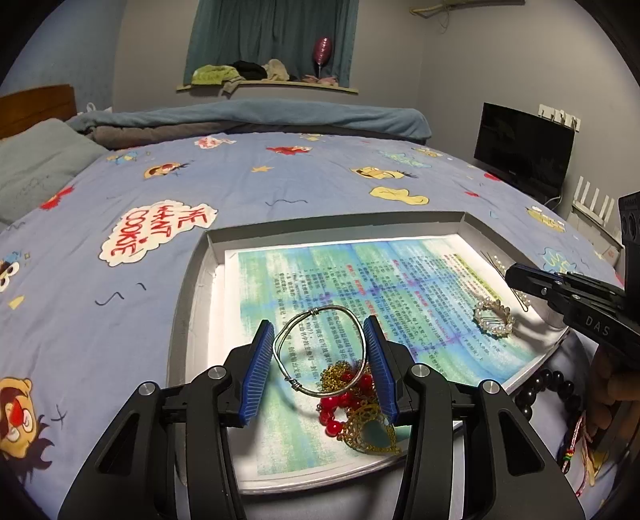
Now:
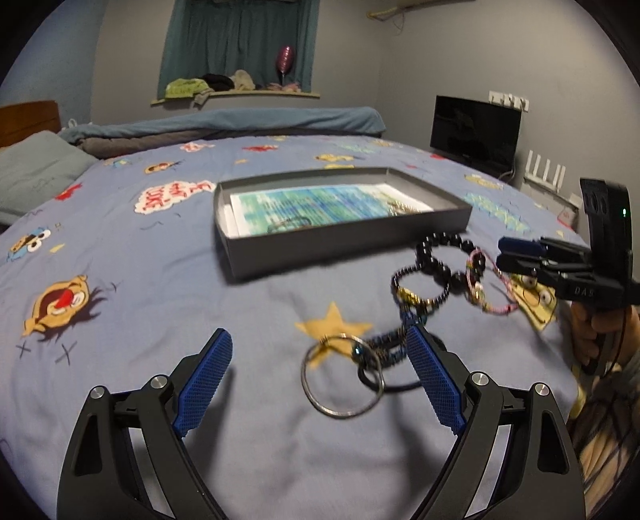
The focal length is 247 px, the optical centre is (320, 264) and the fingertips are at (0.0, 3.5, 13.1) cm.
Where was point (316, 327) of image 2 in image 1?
out of view
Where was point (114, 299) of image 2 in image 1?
[61, 444]
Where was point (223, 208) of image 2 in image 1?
[211, 279]
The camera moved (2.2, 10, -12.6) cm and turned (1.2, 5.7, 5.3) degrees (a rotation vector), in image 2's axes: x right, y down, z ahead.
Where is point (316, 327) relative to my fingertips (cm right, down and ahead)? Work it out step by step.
Match in image 1: out of view, so can't triangulate
Depth ~ 15.7 cm
Right of the camera = (x - centre x) * depth / focal length = (316 - 320) * 15.7 / 247 = -0.3 cm
Down from the camera = (y - centre y) * depth / focal length = (327 - 264) * 15.7 / 247 = 4.0 cm
Offset = (right, down, depth) - fingertips = (-0.3, 4.0, 15.7) - (0.0, 3.5, 13.1) = (-0.3, 0.5, 2.6) cm
If I closed now, would that point be between the fingertips? no
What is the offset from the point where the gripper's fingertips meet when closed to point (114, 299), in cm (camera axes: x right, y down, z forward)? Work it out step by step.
Match in image 1: (61, 444)
Lens distortion: too large to triangulate
Depth ~ 15.5 cm
Right of the camera ~ -17.7 cm
Down from the camera ~ 2.9 cm
Offset = (right, down, depth) - fingertips = (-17.7, 2.9, 15.5) - (0.0, 3.5, 13.1) = (-17.7, -0.6, 2.4) cm
If I closed now, would that point be between the fingertips? no
